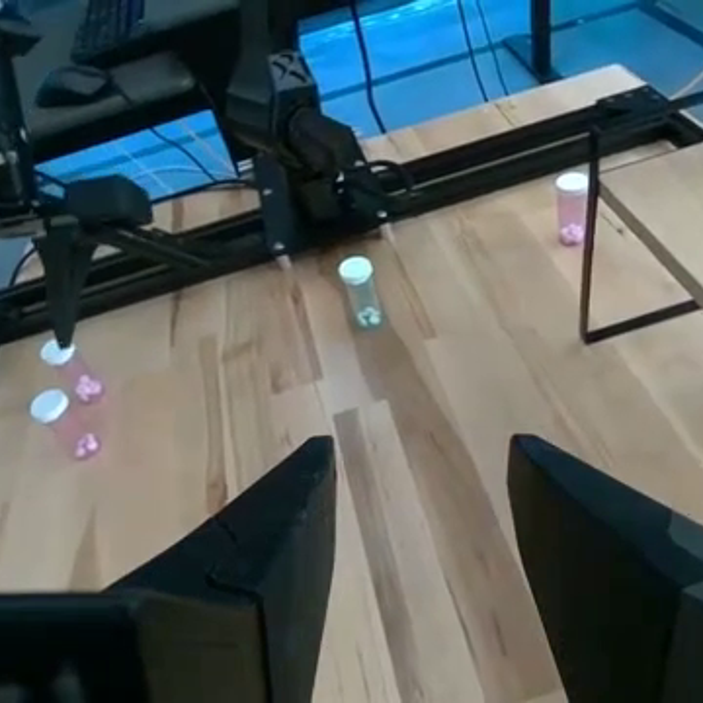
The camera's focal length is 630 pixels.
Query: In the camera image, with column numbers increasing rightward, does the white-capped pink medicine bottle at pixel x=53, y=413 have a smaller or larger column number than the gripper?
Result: Smaller
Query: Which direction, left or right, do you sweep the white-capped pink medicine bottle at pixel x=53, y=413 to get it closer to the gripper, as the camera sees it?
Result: Right
